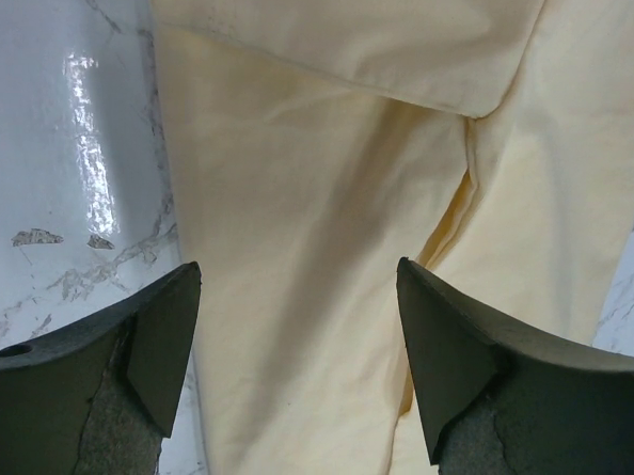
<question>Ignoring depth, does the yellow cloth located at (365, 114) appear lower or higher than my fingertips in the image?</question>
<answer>higher</answer>
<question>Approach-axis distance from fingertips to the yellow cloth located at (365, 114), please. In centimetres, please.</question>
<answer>4.6 centimetres</answer>
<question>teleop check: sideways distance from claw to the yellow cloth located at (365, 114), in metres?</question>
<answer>right by 0.025 metres</answer>
